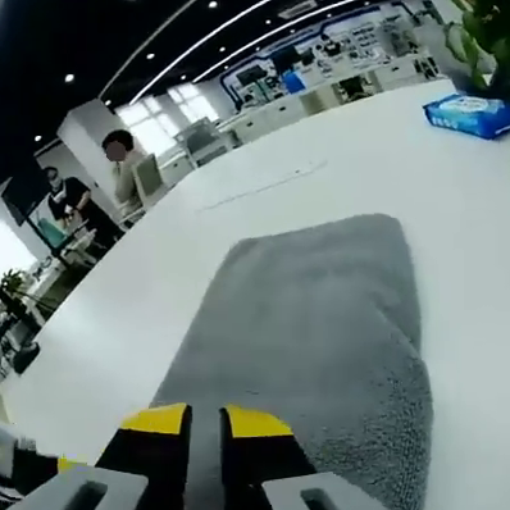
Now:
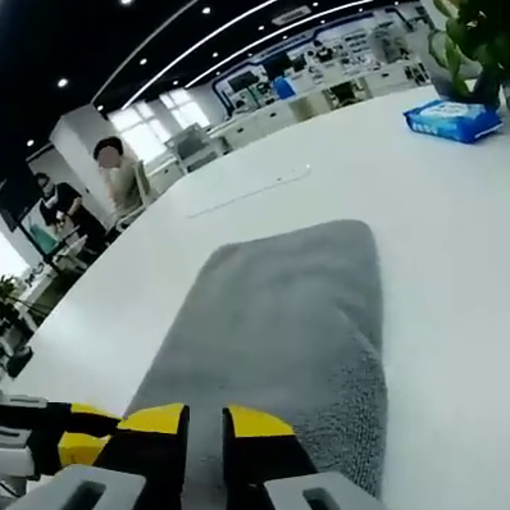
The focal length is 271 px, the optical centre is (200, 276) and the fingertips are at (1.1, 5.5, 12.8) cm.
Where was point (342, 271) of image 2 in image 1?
[375, 265]
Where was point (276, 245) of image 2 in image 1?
[299, 239]
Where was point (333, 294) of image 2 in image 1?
[368, 288]
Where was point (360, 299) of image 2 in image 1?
[394, 294]
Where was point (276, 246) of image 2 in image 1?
[299, 240]
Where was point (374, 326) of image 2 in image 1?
[412, 324]
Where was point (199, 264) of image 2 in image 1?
[218, 260]
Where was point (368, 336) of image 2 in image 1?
[409, 338]
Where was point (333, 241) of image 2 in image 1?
[362, 235]
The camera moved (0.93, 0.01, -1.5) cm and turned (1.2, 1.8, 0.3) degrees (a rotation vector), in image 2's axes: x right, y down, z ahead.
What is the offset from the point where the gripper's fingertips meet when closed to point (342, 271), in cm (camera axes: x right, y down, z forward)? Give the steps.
In image 1: (375, 265)
Lens distortion: too large to triangulate
Depth ≈ 19.6 cm
Right of the camera ≈ 11.4 cm
Down from the camera ≈ -0.4 cm
Offset = (right, down, depth) − fingertips = (11.4, -0.4, 19.6) − (1.1, 5.5, 12.8) = (10.3, -5.9, 6.8) cm
Would the fingertips close on that exact spot? no
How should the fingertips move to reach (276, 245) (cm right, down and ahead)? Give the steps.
In image 1: (299, 239)
Lens distortion: too large to triangulate
Depth ≈ 29.0 cm
Right of the camera ≈ 8.3 cm
Down from the camera ≈ -3.4 cm
Offset = (right, down, depth) − fingertips = (8.3, -3.4, 29.0) − (1.1, 5.5, 12.8) = (7.2, -8.9, 16.2) cm
Would the fingertips close on that exact spot? no
